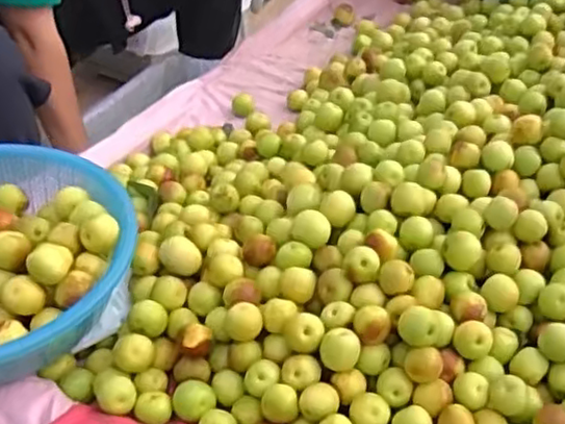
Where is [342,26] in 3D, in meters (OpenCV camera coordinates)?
(0.109, -0.320, 1.229)

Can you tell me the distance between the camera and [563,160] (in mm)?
718

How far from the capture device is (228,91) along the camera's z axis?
1.06 meters

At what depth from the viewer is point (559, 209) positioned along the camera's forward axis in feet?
2.22

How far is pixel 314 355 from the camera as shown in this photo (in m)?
0.59

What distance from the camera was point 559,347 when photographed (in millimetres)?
573

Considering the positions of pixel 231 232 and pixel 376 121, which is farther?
pixel 376 121

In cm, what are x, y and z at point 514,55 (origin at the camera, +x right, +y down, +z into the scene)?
(32.6, -21.6, 95.8)

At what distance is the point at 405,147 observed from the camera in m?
0.76

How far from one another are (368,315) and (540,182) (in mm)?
282

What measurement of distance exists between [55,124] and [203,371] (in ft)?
2.12

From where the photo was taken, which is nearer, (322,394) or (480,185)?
(322,394)

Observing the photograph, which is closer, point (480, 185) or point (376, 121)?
point (480, 185)

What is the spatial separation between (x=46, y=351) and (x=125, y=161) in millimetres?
350

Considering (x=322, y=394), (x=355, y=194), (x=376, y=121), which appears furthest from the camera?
(x=376, y=121)

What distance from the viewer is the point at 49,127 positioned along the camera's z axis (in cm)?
114.0

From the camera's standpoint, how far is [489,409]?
0.55 metres

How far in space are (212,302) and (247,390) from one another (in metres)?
0.10

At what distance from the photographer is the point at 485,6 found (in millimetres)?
1177

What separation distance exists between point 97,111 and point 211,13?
0.29 meters

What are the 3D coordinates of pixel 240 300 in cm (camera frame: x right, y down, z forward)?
(-3.7, 8.2, 62.5)

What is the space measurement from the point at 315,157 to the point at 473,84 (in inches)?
9.60

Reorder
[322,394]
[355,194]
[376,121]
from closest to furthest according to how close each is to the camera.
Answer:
[322,394] → [355,194] → [376,121]
